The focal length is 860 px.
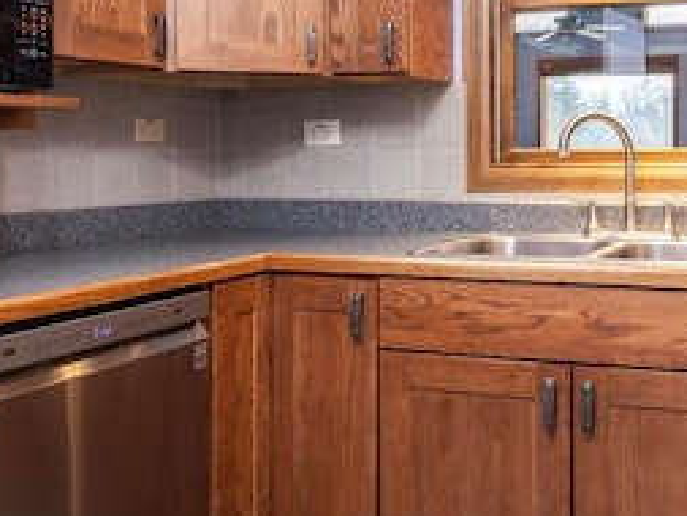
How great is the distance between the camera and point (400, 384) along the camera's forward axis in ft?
6.55

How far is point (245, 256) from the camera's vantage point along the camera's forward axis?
2097 millimetres

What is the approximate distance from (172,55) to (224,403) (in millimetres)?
844

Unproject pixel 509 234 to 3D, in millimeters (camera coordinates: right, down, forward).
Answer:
(462, -63, 2350)

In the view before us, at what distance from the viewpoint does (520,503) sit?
1891mm

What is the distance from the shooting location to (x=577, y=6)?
2.35 m

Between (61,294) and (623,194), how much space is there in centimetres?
139

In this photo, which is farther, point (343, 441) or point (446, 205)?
point (446, 205)

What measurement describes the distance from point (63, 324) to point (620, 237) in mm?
1307

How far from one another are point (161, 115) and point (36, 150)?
443 millimetres

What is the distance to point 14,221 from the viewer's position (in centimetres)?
232

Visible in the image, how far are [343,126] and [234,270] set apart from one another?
79 cm

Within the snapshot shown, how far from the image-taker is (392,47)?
2225mm

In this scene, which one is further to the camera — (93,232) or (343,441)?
(93,232)

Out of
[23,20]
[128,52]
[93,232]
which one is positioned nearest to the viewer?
[23,20]

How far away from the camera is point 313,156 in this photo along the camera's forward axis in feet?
8.95

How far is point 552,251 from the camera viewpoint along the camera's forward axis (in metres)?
2.26

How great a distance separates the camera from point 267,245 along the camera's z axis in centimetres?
231

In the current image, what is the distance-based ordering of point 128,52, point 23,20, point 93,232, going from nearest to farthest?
point 23,20 → point 128,52 → point 93,232

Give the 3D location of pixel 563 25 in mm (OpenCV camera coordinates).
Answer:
(642, -682, 2398)

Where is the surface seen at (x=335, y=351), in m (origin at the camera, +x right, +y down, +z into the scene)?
(-0.01, 0.21, 2.07)

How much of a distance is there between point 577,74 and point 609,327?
3.12 feet

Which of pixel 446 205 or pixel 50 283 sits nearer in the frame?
pixel 50 283
